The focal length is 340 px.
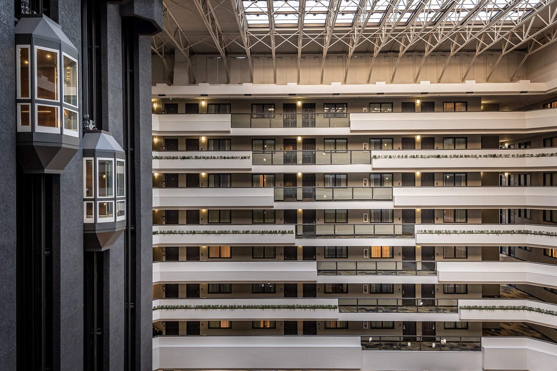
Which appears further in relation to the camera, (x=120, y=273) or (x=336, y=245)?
(x=336, y=245)

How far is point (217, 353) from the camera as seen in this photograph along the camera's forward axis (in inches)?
743

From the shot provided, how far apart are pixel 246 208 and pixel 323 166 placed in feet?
17.1

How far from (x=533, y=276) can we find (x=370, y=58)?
15875 millimetres

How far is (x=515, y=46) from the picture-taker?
1726 cm

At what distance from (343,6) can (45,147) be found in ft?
50.5

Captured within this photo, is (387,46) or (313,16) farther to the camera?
(387,46)

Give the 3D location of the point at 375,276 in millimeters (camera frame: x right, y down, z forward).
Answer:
(5684, 5327, 19859)

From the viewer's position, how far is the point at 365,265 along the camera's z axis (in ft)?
65.7

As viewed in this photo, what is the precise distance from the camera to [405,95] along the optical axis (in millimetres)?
20261

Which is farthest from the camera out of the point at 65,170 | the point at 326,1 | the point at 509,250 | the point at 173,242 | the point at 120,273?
the point at 509,250

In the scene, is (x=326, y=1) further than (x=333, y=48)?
No

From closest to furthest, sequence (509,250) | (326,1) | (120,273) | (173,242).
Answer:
(120,273) → (326,1) → (173,242) → (509,250)

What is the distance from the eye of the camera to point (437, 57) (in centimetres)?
2132

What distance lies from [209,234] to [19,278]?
13.1 metres

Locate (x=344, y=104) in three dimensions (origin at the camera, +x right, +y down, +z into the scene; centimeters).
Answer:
(425, -523, 2191)

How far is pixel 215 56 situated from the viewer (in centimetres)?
2152

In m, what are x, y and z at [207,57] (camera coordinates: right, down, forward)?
(-4.45, -8.03, 21.54)

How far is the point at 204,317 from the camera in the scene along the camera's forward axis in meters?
19.5

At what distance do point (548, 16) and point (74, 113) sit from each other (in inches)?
861

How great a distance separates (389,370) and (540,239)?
11.4 metres

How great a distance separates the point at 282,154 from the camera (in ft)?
66.9

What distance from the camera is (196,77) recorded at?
2168cm
